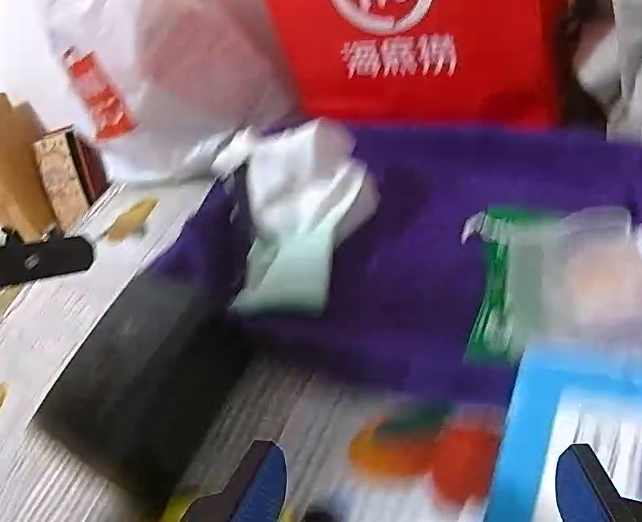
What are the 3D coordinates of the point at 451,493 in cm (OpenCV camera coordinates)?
(5.7, 10.5, 20.5)

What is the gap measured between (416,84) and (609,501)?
354 mm

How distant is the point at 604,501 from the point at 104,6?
0.46 m

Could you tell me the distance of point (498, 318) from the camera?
0.25m

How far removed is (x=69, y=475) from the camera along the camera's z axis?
0.28 m

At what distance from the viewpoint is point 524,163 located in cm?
33.9

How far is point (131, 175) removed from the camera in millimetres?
533

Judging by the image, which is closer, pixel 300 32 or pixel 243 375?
pixel 243 375

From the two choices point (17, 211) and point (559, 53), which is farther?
point (17, 211)

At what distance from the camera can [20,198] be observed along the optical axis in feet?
2.88

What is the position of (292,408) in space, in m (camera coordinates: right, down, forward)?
(-0.018, 0.080, 0.270)

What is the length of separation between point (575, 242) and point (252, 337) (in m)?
0.20

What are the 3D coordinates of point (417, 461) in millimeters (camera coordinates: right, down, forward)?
(44, 95, 223)

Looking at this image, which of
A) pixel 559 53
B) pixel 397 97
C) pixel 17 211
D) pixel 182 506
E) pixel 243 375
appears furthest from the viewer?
pixel 17 211

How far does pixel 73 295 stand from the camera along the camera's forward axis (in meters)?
0.43

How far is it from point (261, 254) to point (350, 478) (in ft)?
0.55

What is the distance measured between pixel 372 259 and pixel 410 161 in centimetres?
10.2

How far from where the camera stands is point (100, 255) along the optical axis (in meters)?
0.47

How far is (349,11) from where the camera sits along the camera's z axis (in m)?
0.36

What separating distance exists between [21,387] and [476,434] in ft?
1.20

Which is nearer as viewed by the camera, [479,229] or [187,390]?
[187,390]

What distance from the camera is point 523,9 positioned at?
0.962 ft

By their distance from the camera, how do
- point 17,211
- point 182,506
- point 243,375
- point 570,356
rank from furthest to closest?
point 17,211 > point 243,375 > point 182,506 > point 570,356
